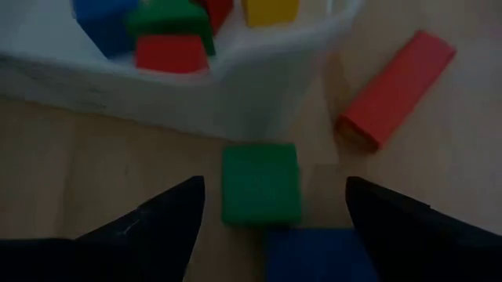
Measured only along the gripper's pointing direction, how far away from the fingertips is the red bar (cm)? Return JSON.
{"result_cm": 4.0}
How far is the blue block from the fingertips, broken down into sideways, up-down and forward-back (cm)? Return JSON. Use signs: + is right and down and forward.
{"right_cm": 1.7, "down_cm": 2.2, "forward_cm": -1.7}
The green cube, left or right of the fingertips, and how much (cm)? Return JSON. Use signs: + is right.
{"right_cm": -0.8}
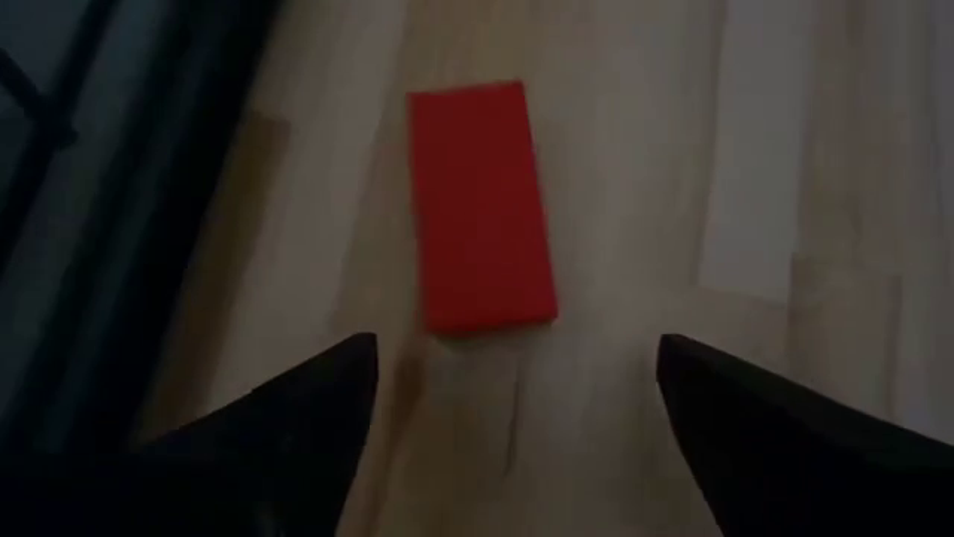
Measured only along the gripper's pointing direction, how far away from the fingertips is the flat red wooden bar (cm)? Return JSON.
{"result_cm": 2.0}
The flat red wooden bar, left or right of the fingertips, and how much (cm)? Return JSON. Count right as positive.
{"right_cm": -1.0}
